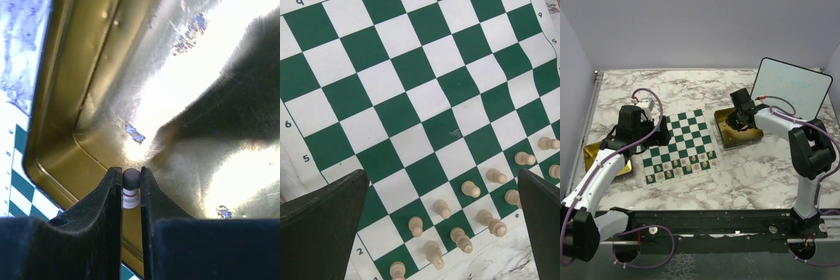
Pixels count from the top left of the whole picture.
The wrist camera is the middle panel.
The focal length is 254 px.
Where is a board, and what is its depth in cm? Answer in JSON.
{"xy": [397, 111], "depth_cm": 26.6}
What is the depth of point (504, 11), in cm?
29.6
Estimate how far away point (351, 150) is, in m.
0.26
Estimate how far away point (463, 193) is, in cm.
29.0
